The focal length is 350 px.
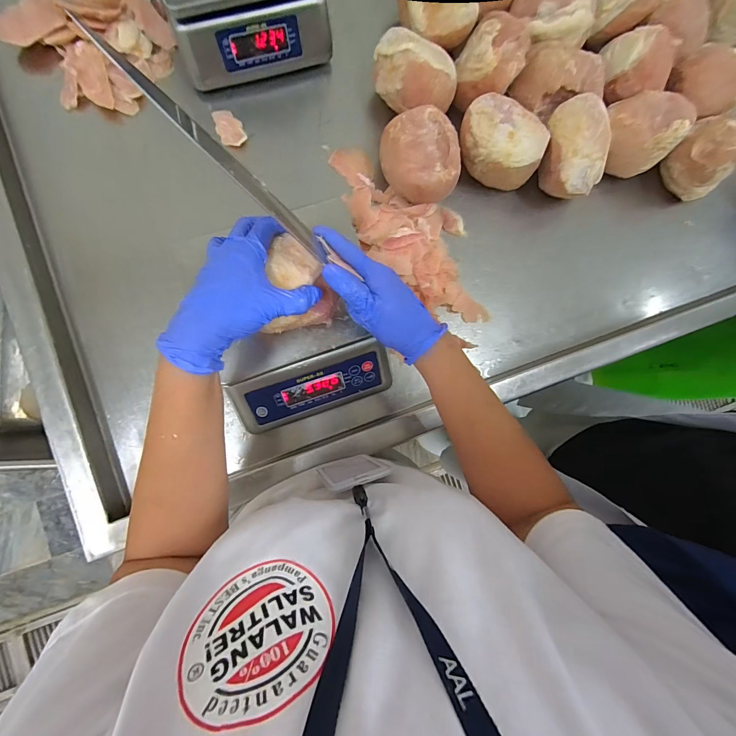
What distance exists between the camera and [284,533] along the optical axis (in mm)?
251

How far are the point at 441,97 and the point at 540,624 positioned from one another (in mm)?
656

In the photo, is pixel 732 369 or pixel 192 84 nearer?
pixel 192 84

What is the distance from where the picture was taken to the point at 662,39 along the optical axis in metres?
0.565

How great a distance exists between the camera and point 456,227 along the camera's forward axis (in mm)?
589

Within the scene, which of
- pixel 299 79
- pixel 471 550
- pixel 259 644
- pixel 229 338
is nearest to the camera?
pixel 259 644

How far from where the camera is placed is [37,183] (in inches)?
20.07

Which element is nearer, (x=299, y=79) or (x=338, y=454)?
(x=338, y=454)

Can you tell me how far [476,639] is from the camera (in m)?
0.179

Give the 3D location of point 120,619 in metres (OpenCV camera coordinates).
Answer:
(-0.167, 0.169, 0.234)

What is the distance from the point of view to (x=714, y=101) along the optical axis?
0.593m

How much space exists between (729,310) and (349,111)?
0.723m

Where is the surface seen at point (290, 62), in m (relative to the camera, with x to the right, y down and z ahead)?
(-0.126, -0.496, 0.559)

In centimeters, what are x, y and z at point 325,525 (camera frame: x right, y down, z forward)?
(-3.2, 11.9, 26.3)

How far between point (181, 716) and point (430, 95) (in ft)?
2.313

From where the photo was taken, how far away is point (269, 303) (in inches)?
11.89

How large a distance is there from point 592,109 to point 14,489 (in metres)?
1.883

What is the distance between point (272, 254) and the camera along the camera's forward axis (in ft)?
1.108

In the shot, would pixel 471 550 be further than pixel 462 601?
Yes

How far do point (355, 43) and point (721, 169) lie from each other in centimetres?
65.9

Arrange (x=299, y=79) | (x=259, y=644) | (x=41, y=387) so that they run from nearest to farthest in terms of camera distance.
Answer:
(x=259, y=644) → (x=41, y=387) → (x=299, y=79)

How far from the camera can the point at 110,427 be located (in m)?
0.497

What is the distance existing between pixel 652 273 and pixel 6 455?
172.3 centimetres
